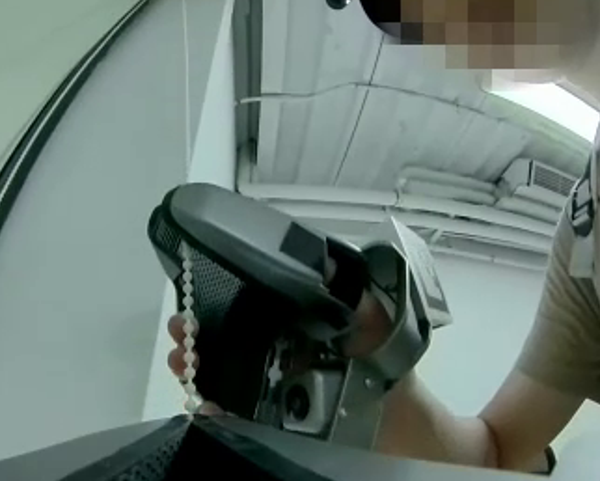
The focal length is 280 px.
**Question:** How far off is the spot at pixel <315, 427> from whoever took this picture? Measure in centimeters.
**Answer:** 11.7 centimeters.

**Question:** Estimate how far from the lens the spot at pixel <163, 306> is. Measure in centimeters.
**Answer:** 21.5 centimeters.

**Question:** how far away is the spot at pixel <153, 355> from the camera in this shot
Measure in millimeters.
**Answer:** 191 millimeters.

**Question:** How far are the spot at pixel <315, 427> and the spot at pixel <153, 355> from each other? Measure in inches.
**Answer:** 5.7 inches.

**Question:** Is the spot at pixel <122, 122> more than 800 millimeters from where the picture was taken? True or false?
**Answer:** False.

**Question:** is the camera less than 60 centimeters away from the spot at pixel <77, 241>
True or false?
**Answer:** True.

